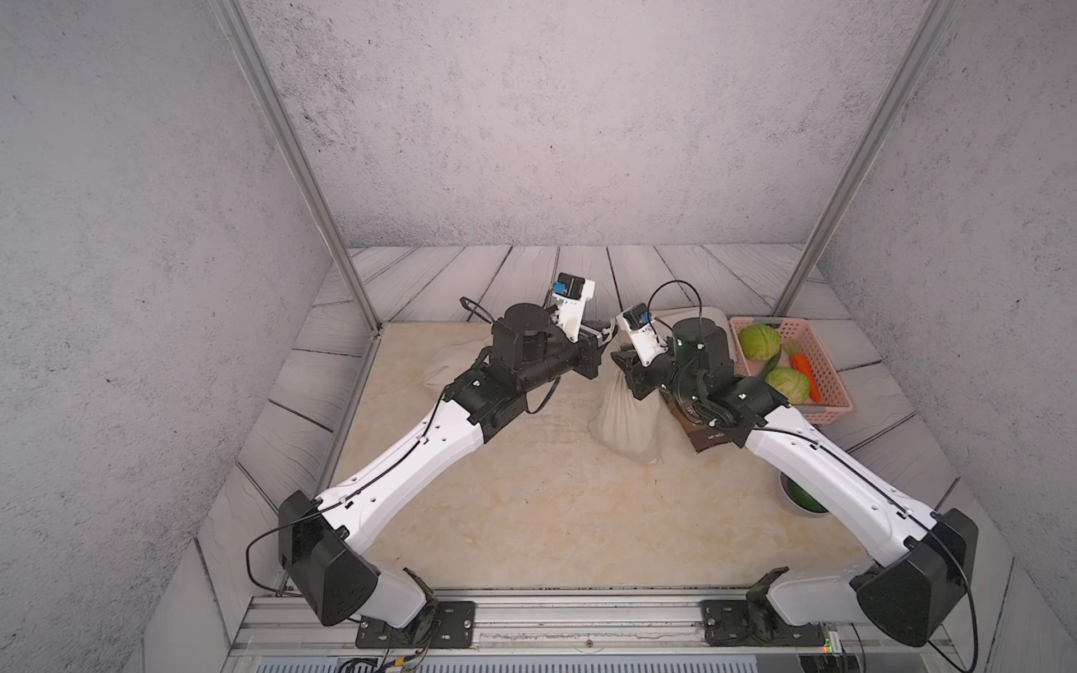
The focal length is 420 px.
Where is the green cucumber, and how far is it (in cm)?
(772, 363), 111.7 cm
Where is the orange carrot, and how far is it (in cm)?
(800, 362), 110.4 cm
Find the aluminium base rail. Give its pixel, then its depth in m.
(499, 626), 0.757 m
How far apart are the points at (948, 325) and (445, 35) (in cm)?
101.4
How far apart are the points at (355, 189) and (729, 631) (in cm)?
116.3
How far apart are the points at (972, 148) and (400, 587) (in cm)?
109.6
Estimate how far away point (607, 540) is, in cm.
84.5
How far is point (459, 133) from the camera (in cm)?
88.1
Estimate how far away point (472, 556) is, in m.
0.832
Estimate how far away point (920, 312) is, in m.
0.782
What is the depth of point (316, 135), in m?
0.876
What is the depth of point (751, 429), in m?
0.512
